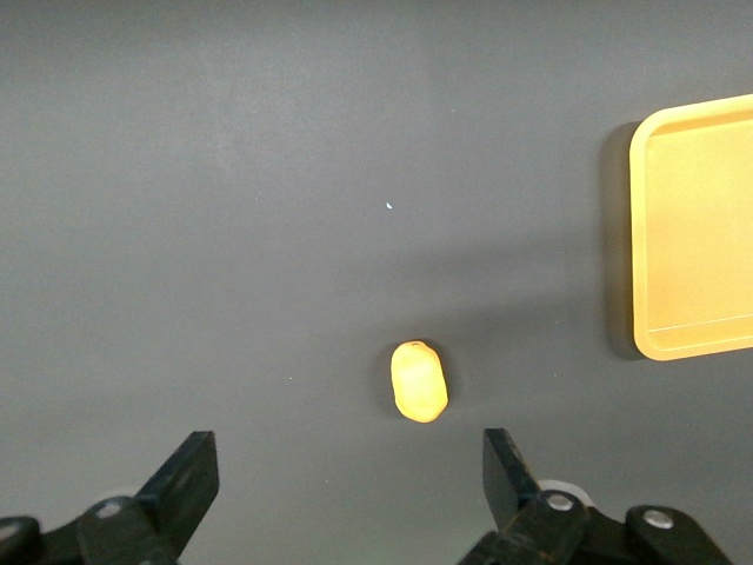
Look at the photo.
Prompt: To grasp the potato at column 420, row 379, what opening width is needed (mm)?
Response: It's about 55mm across.

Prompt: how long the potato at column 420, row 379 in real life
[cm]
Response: My estimate is 8.7cm.

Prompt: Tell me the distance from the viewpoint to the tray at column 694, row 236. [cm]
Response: That's 47.7cm.

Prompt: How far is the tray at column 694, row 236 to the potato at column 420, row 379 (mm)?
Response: 327mm

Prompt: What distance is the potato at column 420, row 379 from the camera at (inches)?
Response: The camera is 18.3in from the potato at column 420, row 379.

